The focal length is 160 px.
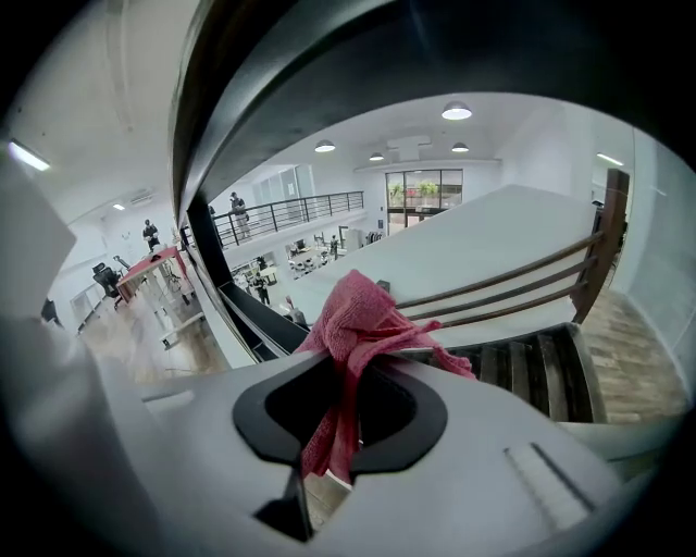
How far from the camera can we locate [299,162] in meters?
4.354

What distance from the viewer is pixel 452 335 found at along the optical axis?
4.714ft

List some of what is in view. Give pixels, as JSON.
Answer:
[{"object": "handrail", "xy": [219, 88]}, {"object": "cloth", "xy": [359, 327]}]

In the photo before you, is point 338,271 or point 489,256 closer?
point 489,256

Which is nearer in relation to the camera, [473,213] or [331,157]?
[473,213]

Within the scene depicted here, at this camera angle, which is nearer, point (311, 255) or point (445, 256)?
point (445, 256)

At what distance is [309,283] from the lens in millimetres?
2775

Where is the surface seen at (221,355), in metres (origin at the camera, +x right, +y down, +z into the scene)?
(-0.912, 0.600, 0.943)

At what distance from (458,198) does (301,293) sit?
6.226 m

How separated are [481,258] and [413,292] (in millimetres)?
701

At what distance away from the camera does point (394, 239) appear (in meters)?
1.517

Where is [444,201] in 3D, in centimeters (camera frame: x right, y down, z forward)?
(371.2, -271.0, 547.3)

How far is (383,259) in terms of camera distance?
1676 millimetres

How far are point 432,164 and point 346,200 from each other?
11.715 feet

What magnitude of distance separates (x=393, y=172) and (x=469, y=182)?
120.57 inches

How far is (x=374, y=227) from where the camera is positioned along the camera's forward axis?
757.8 cm

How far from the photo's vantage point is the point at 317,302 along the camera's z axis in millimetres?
2848

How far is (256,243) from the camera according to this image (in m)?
3.936
